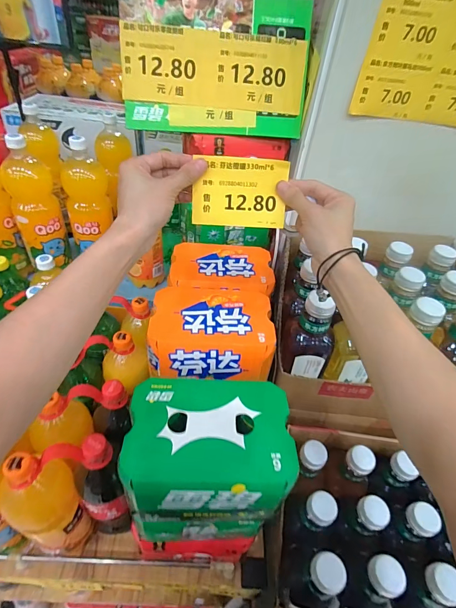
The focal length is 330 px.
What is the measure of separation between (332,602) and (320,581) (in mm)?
84

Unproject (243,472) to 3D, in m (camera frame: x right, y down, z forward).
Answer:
(0.016, 0.177, 0.341)

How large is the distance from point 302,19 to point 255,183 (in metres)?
0.366

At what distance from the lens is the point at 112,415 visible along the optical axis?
498mm

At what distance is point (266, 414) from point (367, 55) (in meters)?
0.515

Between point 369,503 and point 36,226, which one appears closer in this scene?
point 369,503

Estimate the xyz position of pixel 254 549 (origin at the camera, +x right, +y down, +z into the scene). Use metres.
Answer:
(0.045, 0.423, 0.560)

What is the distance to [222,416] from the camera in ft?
1.232

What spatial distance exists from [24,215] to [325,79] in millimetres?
605

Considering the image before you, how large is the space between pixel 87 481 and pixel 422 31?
76.4 centimetres

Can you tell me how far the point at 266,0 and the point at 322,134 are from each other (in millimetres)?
217

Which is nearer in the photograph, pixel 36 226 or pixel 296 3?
pixel 296 3

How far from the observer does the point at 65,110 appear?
898mm

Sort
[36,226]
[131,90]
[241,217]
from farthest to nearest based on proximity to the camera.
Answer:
[36,226]
[131,90]
[241,217]

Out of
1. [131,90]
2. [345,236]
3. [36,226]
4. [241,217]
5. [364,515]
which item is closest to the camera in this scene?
[345,236]

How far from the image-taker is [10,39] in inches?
29.27

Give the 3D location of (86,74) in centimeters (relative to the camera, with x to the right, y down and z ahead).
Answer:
(-44.6, -72.2, 102.3)

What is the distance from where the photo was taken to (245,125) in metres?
0.556

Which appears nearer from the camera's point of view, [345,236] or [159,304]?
[345,236]

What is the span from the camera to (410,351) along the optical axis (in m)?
0.275

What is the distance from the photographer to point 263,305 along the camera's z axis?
0.523 metres

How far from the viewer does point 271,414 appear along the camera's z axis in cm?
38.2

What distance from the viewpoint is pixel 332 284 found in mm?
321
